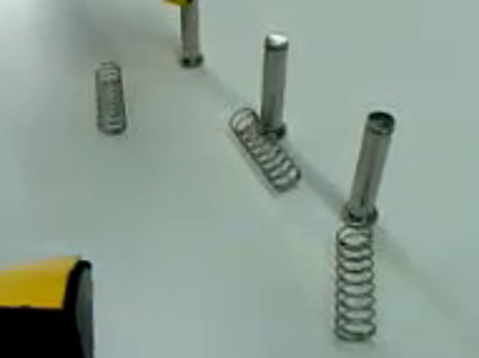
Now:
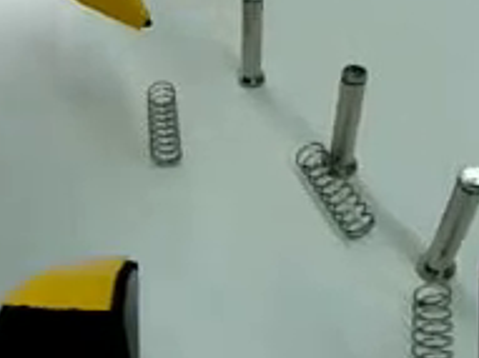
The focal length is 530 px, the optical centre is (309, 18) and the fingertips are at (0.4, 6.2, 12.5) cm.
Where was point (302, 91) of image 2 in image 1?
[236, 68]
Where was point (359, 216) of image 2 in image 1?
[287, 170]
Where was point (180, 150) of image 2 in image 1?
[125, 121]
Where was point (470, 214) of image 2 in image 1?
[381, 158]
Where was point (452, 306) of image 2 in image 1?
[375, 247]
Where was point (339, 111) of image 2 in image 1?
[266, 78]
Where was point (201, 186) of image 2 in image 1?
[146, 152]
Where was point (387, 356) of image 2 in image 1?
[313, 292]
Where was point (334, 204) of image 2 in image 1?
[264, 162]
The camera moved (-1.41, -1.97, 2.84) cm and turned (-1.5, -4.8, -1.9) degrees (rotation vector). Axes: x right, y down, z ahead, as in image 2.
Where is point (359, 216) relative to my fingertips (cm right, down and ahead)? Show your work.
Match in image 1: (287, 170)
Lens distortion: too large to triangulate
Estimated depth: about 22.5 cm
Right of the camera: about 2.3 cm
Down from the camera: about 8.9 cm
From the fingertips = (right, down, depth) - fingertips = (2.3, 8.9, 22.5) - (0.4, 6.2, 12.5) = (1.9, 2.7, 10.0) cm
Between the fingers? no
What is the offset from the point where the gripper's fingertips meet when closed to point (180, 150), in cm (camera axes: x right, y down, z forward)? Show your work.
Match in image 1: (125, 121)
Lens distortion: noticeable, but triangulation still works here
Without the rotation = (125, 121) rotated by (1.5, 4.8, 1.9) degrees = (171, 99)
Shift in y = 99 - 150 = -51 px
Pixels from centre = 99 - 18 = 81 px
Depth = (focal length * move down - pixels from centre * move ahead) / shift = (530 * (-1.97) - 81 * 2.84) / (-51) = (-1044.1 - 230.04) / (-51) = -1274.14 / (-51) = 25.0 cm
Right of the camera: about -6.4 cm
Down from the camera: about 6.5 cm
From the fingertips = (right, down, depth) - fingertips = (-6.4, 6.5, 25.0) - (0.4, 6.2, 12.5) = (-6.8, 0.3, 12.5) cm
Between the fingers? no
